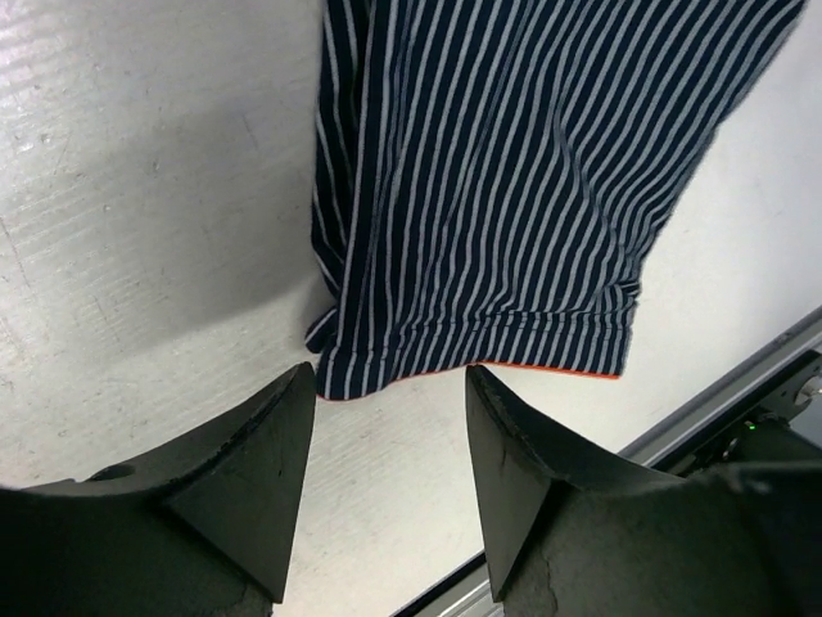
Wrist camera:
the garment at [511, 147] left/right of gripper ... right
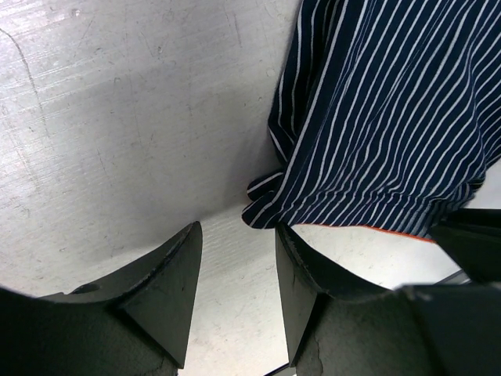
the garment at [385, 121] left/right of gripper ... right
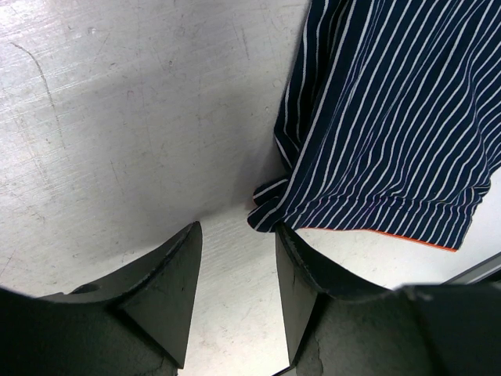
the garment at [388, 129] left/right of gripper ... right
